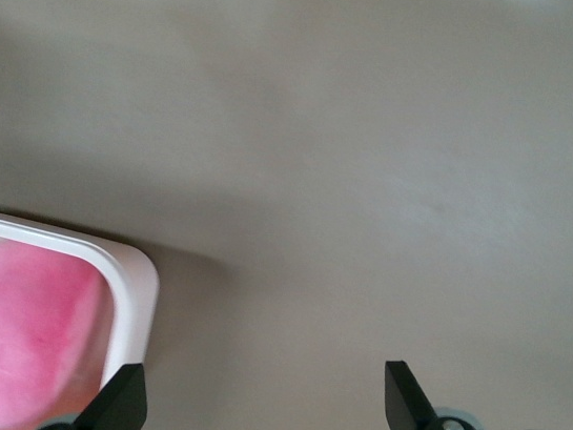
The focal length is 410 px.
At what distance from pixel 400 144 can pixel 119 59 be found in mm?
349

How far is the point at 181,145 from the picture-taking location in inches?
19.29

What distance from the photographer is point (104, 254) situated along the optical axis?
34.9cm

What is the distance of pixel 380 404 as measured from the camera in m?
0.484

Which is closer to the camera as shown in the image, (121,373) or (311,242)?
(121,373)

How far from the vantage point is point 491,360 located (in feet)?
1.554

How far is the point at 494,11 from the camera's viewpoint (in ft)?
1.511

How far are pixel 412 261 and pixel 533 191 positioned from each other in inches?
6.31

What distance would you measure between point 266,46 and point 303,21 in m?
0.052

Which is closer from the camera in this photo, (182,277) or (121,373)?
(121,373)

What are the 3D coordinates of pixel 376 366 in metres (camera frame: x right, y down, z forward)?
(0.109, 0.182, 0.483)

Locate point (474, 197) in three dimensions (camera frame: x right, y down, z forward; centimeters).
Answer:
(21.9, -2.1, 46.9)

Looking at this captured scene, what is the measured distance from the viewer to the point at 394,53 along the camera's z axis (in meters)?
0.470

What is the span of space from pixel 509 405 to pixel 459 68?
40.1cm

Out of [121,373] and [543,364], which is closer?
[121,373]

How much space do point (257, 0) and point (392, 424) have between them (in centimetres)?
47.6

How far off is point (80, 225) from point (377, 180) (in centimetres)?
36.4

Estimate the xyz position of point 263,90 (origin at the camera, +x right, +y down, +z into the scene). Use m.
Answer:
(-0.027, -0.146, 0.482)

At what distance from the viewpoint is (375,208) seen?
1.566 ft

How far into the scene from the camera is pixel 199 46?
485mm

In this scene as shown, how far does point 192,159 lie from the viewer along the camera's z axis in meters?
0.490
